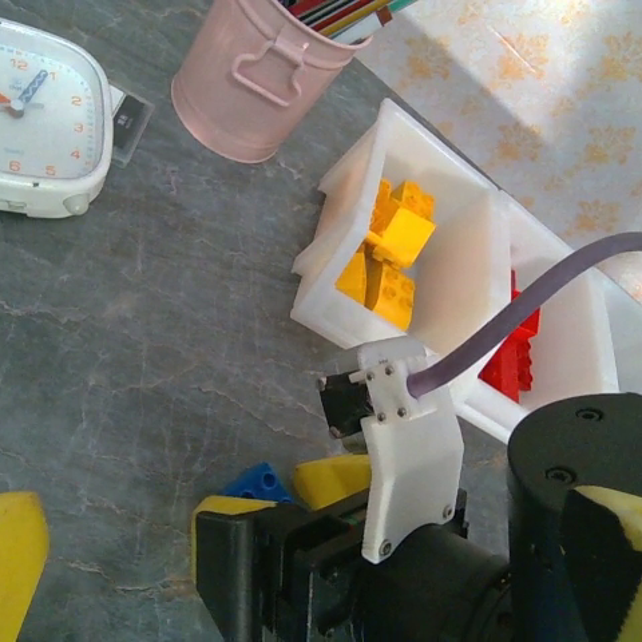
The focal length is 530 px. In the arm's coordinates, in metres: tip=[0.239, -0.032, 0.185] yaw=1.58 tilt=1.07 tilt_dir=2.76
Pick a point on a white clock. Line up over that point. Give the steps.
White clock: pixel (7, 113)
Spot straight below the gripper: (67, 570)
Offset right in the image: about -0.075 m
Offset up in the image: about 0.200 m
Image right, in the arm's axes = (cos(yaw), sin(yaw)) = (cos(1.58), sin(1.58)) = (-0.009, 1.000)
Image up, in the arm's axes = (-sin(yaw), cos(yaw)) = (-1.000, -0.009)
Move = offset right * image right + offset up * image up = -0.075 * (-0.009, 1.000) + 0.200 * (-1.000, -0.009) = (-0.199, -0.077) m
Target = tip + move = (0.239, -0.032) + (-0.199, -0.077) = (0.040, -0.109) m
Distance to move = sqrt((-0.199)^2 + (-0.077)^2) = 0.213 m
Lined up before the move (within 0.02 m)? 0.213 >= 0.02, so no
